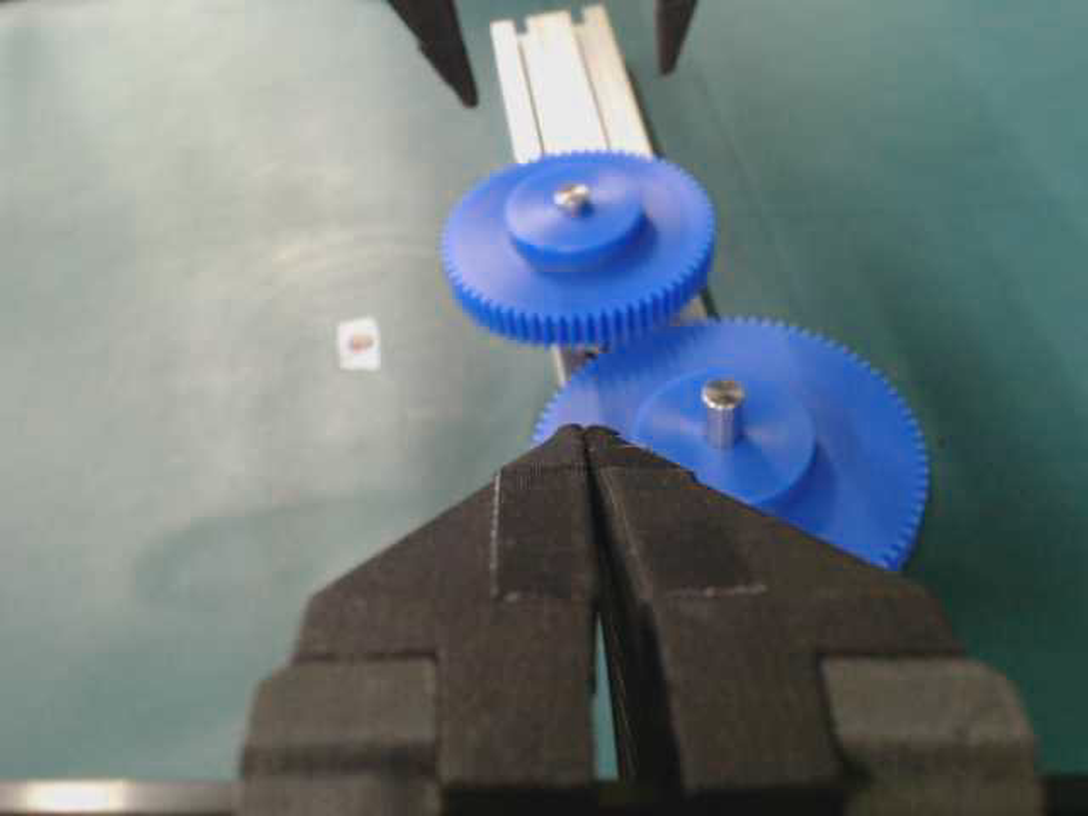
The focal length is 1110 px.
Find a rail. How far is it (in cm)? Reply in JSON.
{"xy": [563, 67], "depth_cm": 57.0}
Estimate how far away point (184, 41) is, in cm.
69.0
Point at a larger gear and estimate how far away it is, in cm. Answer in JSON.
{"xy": [765, 442], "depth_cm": 34.6}
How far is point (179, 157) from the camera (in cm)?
60.7
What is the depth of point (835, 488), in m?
0.344
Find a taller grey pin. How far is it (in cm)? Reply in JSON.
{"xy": [725, 408], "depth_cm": 33.2}
